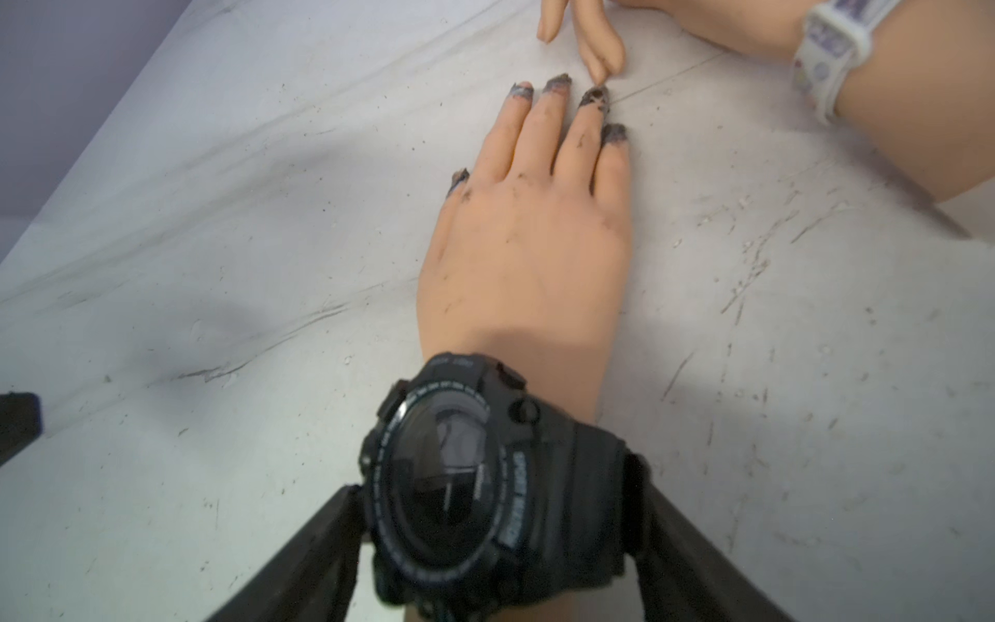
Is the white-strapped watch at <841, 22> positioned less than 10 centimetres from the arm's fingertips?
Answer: No.
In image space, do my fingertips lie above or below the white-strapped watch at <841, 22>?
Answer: Below.
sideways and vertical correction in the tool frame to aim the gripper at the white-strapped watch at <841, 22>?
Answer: Right by 9.2 centimetres and up by 10.9 centimetres.
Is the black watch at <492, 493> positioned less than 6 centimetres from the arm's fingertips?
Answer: Yes.
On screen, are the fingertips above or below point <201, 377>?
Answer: Below.
